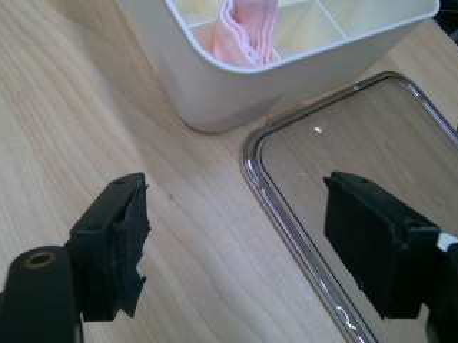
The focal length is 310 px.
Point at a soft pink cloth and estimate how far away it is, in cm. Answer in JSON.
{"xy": [245, 23], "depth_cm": 19.3}
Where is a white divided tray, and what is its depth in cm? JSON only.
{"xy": [339, 55], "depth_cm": 19.0}
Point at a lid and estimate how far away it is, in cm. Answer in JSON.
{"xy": [375, 135], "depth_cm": 26.0}
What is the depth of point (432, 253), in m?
0.066
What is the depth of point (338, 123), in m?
0.254
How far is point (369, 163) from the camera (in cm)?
24.7
